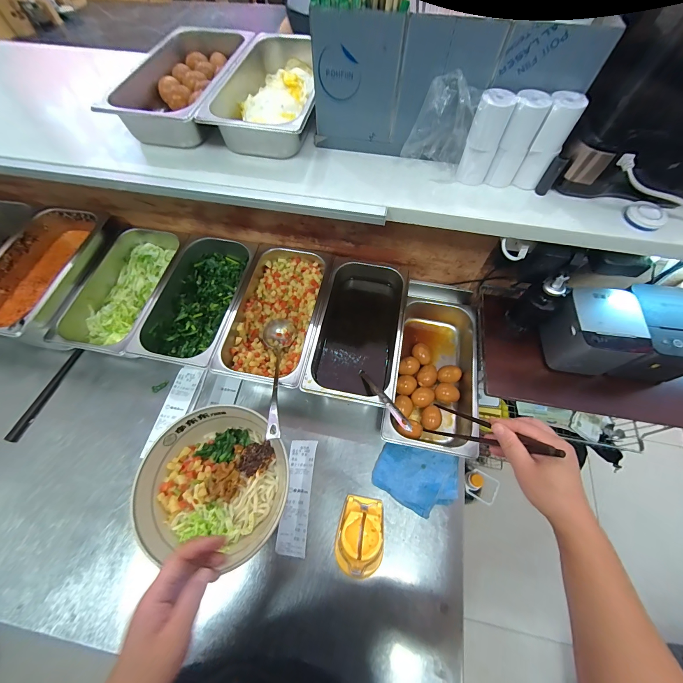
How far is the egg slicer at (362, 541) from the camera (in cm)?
49.5
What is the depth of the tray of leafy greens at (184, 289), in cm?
66.1
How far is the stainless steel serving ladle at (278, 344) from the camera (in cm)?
56.4
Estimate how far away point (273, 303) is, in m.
0.60
